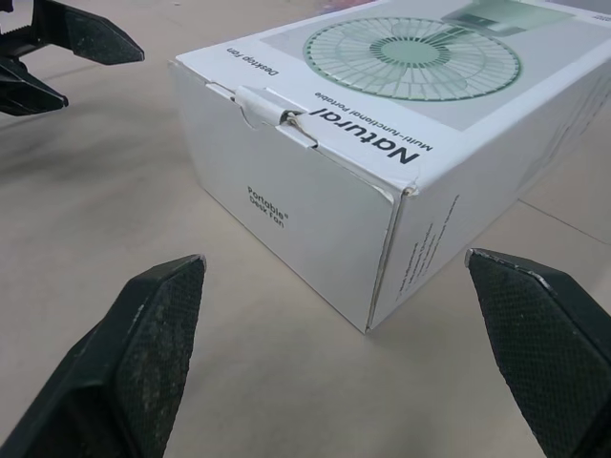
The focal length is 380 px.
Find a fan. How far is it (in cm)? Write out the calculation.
Position in the image: (393, 57)
Endpoints: (305, 54), (520, 64)
Apparent size = √((520 - 305)² + (64 - 54)²) = 215 px
True size ≈ 11.3 cm
Distance = focal length × true size / apparent size = 380 × 11.3 / 215 = 20.0 cm
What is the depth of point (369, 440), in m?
0.15
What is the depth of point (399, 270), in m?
0.16
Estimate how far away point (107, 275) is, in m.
0.20
